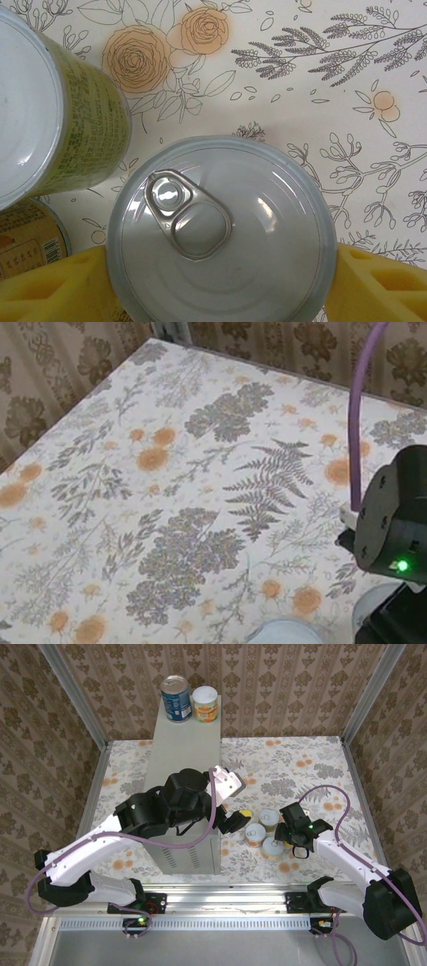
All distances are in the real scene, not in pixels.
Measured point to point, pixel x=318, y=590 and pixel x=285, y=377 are 35 cm apart.
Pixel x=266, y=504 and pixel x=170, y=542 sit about 12 cm from each other.
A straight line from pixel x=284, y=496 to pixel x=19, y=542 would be 31 cm long.
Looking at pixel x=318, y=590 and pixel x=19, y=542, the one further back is pixel x=19, y=542.
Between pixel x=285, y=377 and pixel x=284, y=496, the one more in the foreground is pixel x=284, y=496.
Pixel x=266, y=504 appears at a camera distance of 64 cm.
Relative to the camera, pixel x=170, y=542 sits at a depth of 63 cm.
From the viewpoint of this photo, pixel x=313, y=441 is 69 cm away.
